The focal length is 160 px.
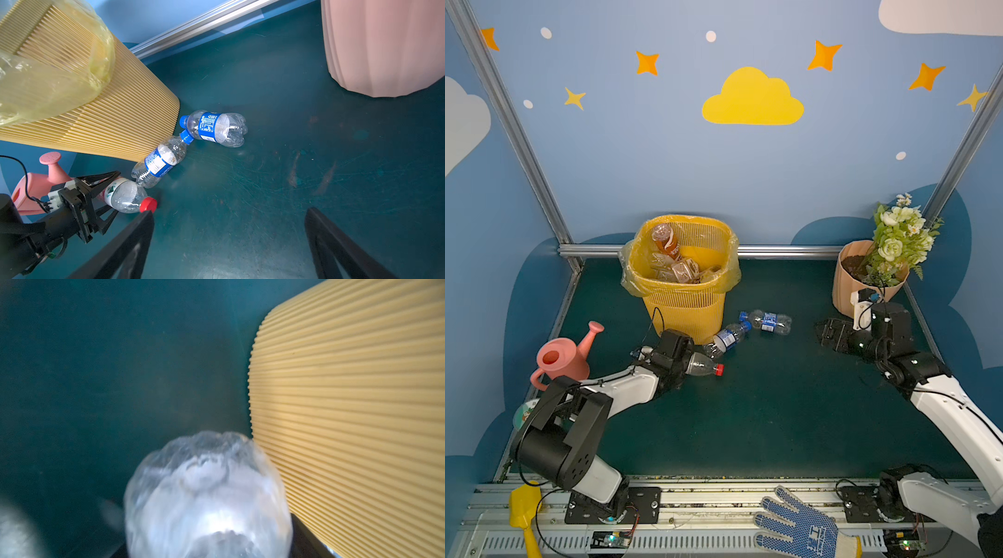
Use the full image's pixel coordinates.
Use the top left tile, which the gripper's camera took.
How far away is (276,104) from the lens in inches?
12.66

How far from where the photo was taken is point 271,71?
0.36 m

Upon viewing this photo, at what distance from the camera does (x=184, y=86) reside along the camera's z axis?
47.5 centimetres

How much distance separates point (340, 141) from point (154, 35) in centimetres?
56.5

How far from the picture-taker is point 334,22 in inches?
7.28

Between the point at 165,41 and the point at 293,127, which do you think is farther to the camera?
the point at 165,41

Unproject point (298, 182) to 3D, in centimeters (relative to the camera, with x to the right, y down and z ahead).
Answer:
(12.2, 8.2, 25.4)

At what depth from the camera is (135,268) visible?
0.08 metres

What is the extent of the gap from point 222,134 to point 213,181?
99mm

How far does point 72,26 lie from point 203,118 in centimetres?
22.9

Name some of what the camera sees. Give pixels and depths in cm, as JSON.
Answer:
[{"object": "red-capped bottle", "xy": [125, 196], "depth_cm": 34.7}]

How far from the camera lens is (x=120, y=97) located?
28.8 centimetres

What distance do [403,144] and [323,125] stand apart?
0.10m

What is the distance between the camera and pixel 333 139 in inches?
10.01

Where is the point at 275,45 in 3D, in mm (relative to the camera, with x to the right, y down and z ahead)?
(125, -188, 381)

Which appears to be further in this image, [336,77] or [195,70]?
[195,70]

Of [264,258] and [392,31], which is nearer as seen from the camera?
[392,31]

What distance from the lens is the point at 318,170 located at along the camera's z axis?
24.9 centimetres
